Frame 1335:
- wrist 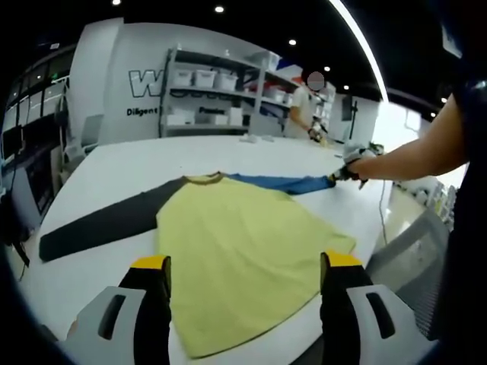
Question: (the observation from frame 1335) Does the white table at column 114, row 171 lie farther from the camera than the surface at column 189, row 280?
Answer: Yes

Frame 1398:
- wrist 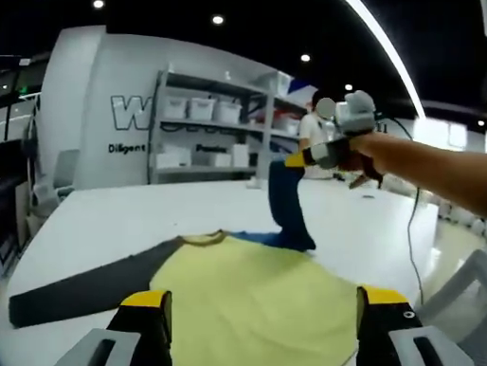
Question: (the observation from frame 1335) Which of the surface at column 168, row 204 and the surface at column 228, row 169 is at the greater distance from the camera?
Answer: surface at column 228, row 169

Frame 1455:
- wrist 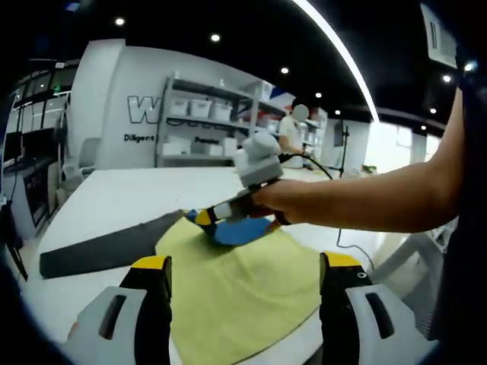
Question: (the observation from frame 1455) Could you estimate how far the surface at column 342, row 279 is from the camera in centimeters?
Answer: 7

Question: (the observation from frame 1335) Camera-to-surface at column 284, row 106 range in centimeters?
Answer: 326

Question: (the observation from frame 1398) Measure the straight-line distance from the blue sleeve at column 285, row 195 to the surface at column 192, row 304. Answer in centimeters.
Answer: 27

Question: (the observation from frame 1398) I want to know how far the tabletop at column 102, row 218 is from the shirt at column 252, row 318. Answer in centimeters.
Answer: 57

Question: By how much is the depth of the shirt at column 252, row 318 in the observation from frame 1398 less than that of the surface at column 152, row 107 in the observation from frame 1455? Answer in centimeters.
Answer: 185

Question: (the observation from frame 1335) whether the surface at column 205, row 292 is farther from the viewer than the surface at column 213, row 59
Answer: No

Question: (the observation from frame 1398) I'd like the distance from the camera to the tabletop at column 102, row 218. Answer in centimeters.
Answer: 54

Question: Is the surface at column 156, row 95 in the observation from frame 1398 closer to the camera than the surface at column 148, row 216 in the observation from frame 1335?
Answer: No

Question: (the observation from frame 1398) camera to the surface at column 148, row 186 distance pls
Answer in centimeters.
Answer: 103

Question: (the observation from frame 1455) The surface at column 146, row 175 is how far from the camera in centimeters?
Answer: 78

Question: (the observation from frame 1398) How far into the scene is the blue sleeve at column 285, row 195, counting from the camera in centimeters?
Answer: 40

